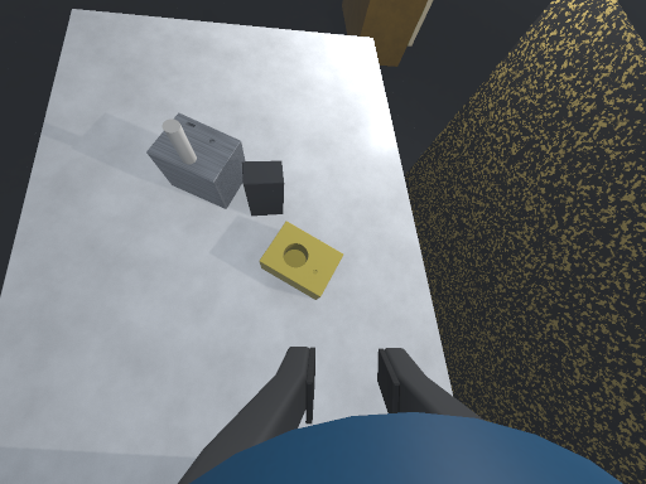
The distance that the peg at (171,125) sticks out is 50 mm.
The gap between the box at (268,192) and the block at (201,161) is 20 mm.
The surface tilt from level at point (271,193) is 90 deg.
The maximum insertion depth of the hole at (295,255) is 27 mm.
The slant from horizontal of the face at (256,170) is 0 deg.
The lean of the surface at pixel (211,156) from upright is 90 deg.
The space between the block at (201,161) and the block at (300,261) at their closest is 85 mm.
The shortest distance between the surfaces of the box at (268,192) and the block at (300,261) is 27 mm.
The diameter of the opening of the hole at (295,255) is 30 mm.
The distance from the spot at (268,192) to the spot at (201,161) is 81 mm.
